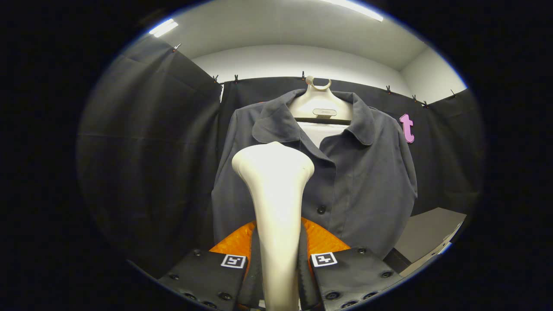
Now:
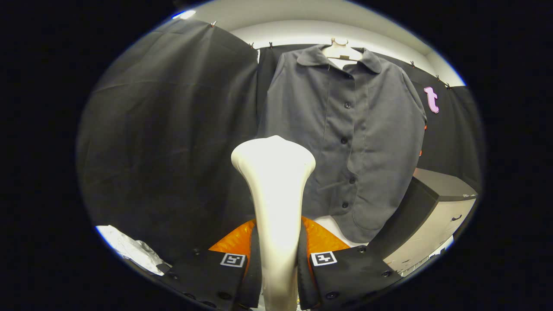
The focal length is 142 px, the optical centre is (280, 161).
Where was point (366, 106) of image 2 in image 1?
[348, 204]
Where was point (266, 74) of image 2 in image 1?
[227, 120]
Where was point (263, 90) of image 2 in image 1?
[224, 136]
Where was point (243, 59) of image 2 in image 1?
[203, 99]
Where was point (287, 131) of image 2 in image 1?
hidden
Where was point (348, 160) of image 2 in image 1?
hidden
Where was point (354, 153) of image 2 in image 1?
hidden
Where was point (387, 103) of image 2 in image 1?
[376, 191]
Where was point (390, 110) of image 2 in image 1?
[378, 200]
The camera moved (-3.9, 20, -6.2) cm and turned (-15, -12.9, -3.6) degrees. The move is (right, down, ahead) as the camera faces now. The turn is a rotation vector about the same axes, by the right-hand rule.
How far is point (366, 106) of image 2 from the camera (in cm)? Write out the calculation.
Match in image 1: (348, 204)
Lens distortion: too large to triangulate
Estimated depth ≈ 28.1 cm
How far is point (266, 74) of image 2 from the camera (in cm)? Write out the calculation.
Match in image 1: (227, 120)
Lens distortion: too large to triangulate
Estimated depth ≈ 113.1 cm
